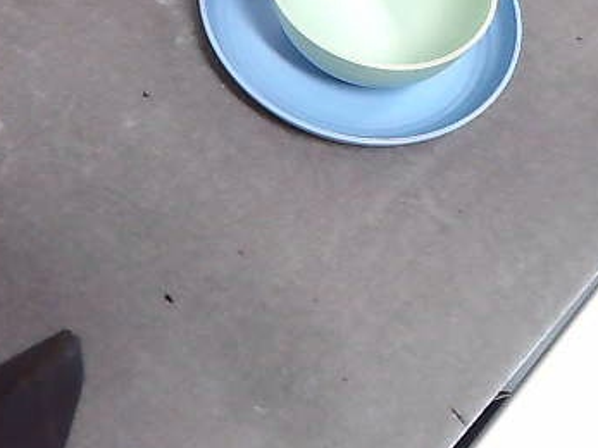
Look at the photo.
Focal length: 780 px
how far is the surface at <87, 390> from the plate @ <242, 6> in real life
about 9.2 in
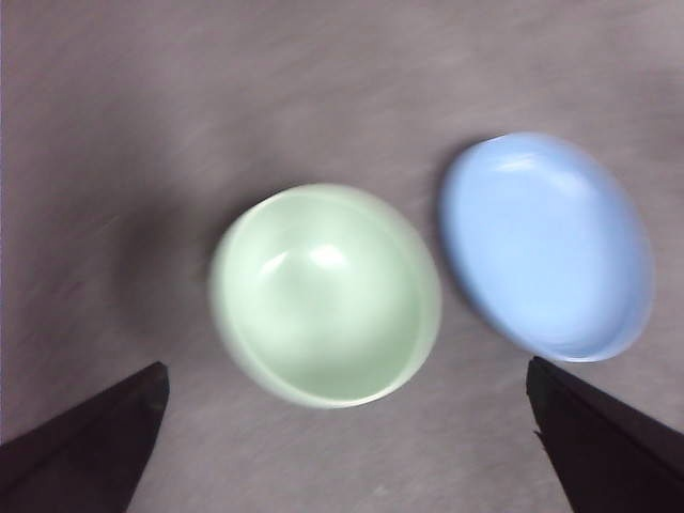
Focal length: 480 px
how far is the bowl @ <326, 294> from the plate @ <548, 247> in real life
about 8.0 in
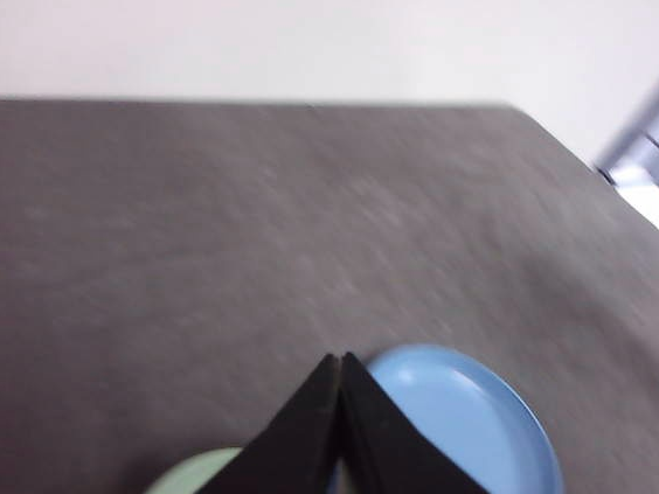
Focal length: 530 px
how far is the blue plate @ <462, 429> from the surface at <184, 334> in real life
about 10.6 in
